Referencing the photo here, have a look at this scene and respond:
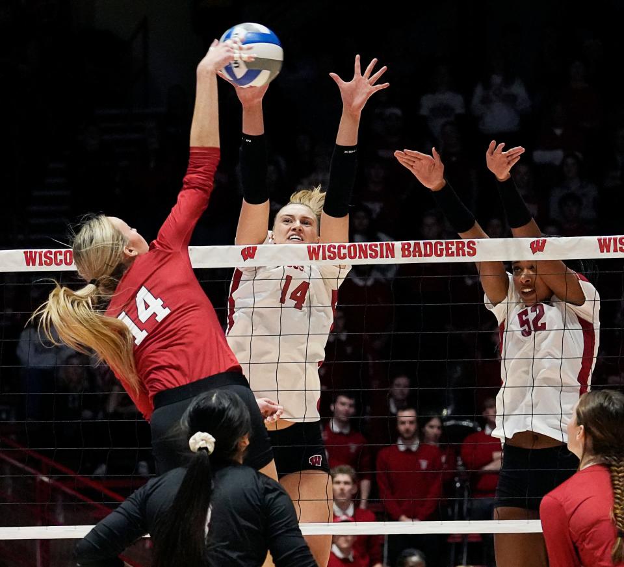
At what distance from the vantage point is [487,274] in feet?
32.5

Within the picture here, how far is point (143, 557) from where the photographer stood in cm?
1466

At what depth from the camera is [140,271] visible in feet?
25.3

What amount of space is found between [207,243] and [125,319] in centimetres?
1168

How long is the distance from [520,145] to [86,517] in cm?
697

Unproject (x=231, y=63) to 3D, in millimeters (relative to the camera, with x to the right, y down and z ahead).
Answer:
(-385, -1045, 9297)

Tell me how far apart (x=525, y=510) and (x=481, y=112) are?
35.3 feet

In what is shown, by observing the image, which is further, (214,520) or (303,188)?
(303,188)

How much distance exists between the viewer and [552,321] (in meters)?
9.73

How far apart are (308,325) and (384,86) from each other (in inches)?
50.1

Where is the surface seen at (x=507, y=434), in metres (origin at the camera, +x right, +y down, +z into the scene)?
(0.96, 0.74, 9.59)

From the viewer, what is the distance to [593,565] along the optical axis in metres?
6.10

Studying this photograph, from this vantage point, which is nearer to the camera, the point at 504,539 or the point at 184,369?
the point at 184,369

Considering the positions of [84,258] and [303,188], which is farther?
[303,188]

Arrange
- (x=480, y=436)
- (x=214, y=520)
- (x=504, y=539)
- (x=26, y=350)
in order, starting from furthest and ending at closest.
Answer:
(x=26, y=350) > (x=480, y=436) > (x=504, y=539) > (x=214, y=520)

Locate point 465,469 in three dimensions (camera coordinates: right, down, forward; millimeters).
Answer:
(1190, 1445, 15195)

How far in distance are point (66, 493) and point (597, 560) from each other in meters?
10.1

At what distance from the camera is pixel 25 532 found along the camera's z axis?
950 centimetres

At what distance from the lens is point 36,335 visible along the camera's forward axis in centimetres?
1794

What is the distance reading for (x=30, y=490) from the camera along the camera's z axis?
51.4 feet

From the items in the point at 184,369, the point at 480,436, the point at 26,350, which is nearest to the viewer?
the point at 184,369

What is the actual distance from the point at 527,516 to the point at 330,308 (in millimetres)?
1456

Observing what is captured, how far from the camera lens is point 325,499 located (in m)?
9.61
